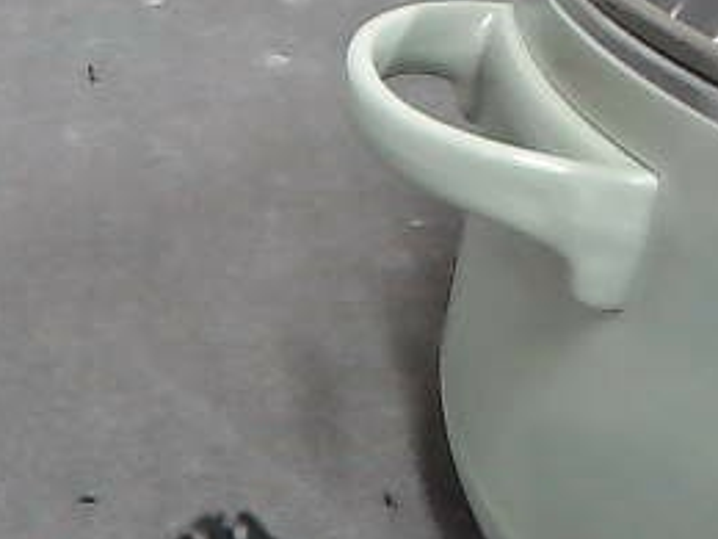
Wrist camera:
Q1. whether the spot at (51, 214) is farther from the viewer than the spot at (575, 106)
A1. yes

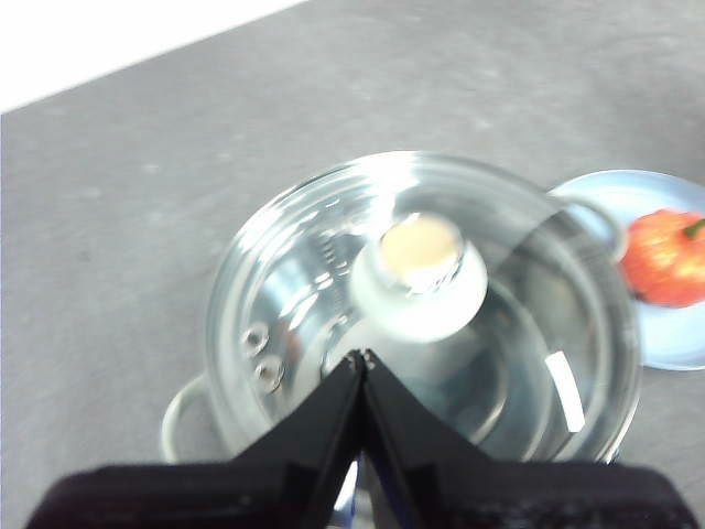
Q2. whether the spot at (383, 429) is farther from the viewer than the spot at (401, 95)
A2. no

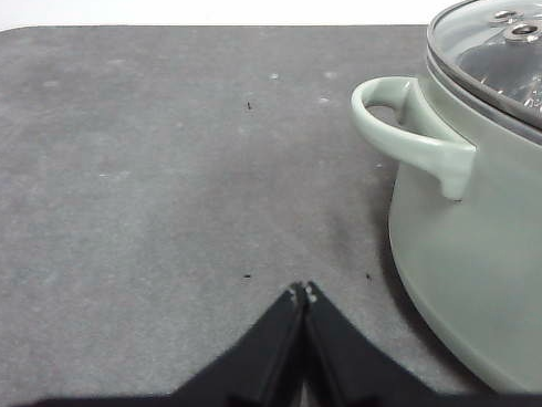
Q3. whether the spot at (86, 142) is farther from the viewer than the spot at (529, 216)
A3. yes

